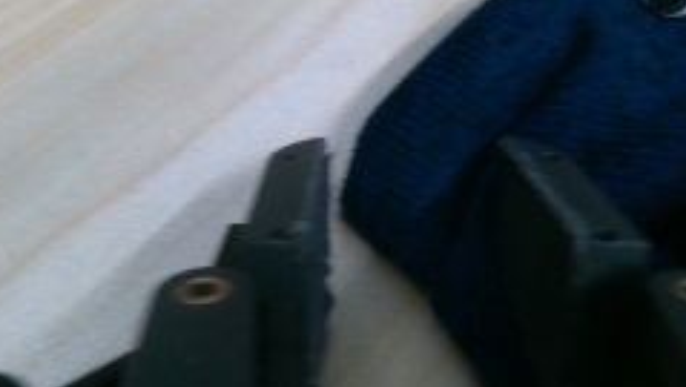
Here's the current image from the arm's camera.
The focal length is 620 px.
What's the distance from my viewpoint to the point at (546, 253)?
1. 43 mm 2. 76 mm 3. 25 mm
2
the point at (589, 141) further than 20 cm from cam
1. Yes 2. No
2
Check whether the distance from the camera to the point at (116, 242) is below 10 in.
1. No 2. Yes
2
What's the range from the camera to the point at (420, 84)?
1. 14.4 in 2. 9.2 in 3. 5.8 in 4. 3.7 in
4
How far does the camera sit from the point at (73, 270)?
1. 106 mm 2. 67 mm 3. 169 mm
1
